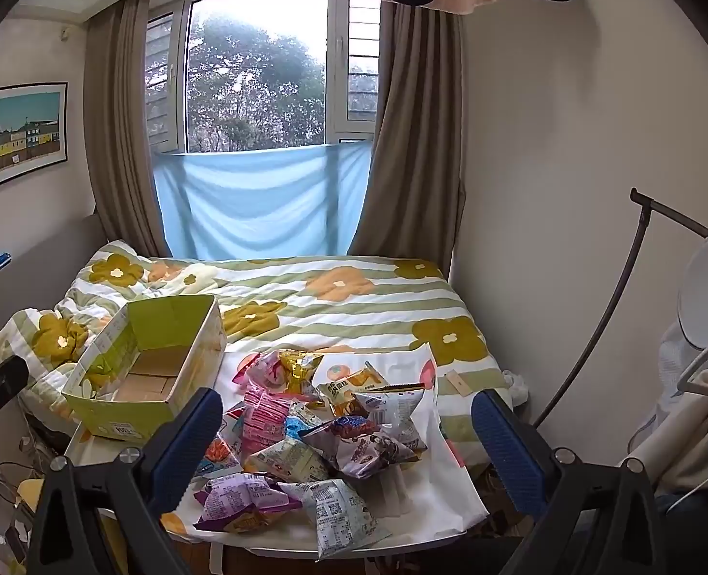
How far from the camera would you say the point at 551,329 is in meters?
0.78

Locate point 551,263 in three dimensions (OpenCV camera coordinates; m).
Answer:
(0.637, -0.089, 0.800)

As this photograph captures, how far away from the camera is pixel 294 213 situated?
1580mm

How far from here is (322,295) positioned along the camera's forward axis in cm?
114.0

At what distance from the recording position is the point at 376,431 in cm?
32.8

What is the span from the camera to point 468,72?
3.946 ft

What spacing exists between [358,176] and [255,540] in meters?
1.60

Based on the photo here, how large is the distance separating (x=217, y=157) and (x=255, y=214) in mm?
410

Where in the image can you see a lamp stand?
[620,288]

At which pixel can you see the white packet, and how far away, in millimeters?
(339, 515), 248 millimeters

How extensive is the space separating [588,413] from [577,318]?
0.885 ft

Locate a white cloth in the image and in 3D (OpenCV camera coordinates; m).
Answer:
(440, 470), at (0.120, 0.243, 0.330)

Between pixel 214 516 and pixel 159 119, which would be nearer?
pixel 214 516

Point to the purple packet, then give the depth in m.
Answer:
(243, 501), 0.247 m

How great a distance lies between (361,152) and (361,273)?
2.320 ft

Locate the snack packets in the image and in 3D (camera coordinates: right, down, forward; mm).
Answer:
(315, 441), at (-46, 187, 323)

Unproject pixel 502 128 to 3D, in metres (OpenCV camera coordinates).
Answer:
(0.632, -0.687, 1.015)

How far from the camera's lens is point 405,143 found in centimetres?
141.3

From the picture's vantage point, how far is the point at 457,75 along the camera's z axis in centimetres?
123.5

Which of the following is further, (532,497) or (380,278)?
(380,278)

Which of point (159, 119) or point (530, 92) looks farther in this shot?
point (159, 119)

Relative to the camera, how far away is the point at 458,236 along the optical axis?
1549 mm
